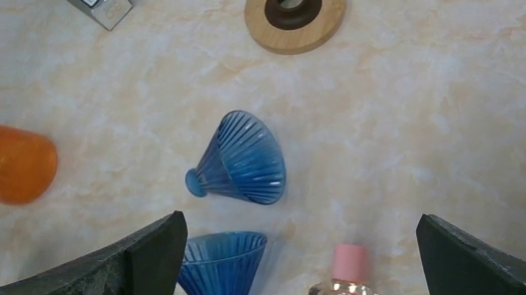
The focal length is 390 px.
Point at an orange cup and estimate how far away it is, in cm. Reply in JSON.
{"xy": [20, 163], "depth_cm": 43.7}
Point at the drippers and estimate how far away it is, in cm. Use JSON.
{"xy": [222, 276], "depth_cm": 32.3}
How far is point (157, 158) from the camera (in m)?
0.442
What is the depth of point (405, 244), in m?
0.366
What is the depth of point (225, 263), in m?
0.319
